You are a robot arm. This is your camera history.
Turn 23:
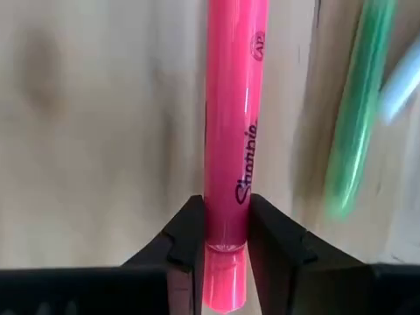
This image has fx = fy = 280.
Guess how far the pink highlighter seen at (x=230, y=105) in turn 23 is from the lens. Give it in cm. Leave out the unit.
8.4
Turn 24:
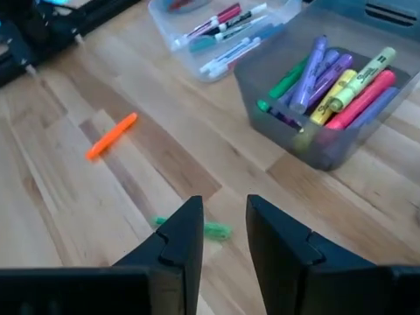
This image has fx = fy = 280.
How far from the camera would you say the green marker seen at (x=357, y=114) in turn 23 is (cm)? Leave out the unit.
11.1
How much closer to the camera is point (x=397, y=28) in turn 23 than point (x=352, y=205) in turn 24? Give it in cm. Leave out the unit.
16.9
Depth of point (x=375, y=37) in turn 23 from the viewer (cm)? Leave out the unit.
10.4
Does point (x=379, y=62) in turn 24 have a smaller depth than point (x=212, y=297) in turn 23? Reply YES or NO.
NO
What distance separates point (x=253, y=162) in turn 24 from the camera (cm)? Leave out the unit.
32.4
